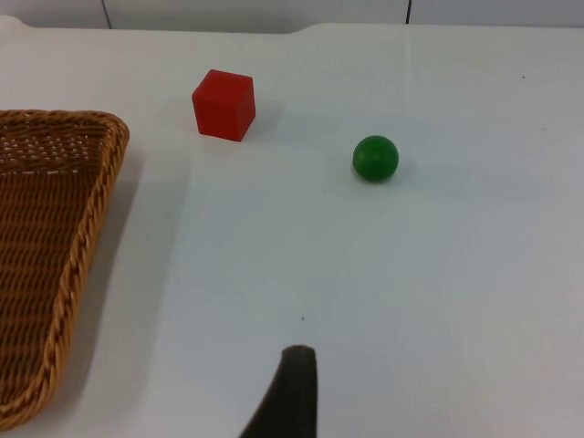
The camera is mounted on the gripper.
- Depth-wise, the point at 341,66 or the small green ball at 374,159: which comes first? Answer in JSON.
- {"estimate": "small green ball at 374,159"}
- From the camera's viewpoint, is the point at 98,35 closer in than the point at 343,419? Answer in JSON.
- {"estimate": false}
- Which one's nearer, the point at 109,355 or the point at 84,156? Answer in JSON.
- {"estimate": "point at 109,355"}
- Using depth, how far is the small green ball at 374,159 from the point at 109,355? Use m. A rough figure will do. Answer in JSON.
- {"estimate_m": 0.28}
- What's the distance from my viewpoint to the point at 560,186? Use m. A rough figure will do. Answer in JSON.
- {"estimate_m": 0.53}
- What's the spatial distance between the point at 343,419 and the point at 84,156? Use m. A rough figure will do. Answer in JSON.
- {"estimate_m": 0.34}
